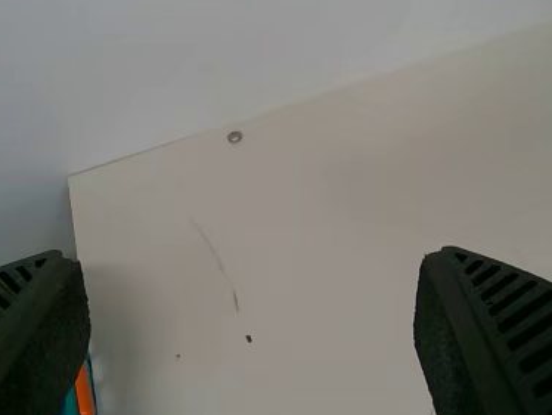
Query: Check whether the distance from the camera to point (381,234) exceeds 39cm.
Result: Yes.
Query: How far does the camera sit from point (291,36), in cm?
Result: 51.6cm.
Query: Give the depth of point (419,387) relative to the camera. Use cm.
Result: 42.0cm.
